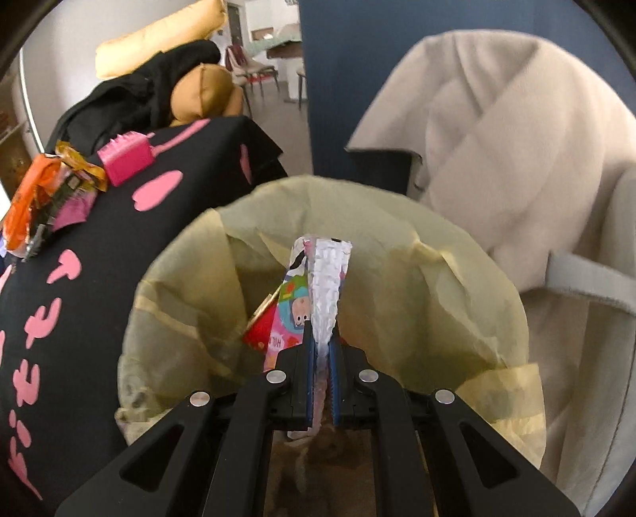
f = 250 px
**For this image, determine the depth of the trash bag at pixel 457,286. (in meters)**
0.110 m

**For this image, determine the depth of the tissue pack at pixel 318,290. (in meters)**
0.105 m

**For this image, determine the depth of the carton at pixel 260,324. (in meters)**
0.155 m

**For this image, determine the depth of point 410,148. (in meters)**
0.300 m

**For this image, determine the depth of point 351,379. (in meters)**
0.080 m

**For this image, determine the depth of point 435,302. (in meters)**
0.114 m

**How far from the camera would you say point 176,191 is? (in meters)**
0.211 m

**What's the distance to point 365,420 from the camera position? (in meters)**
0.064 m

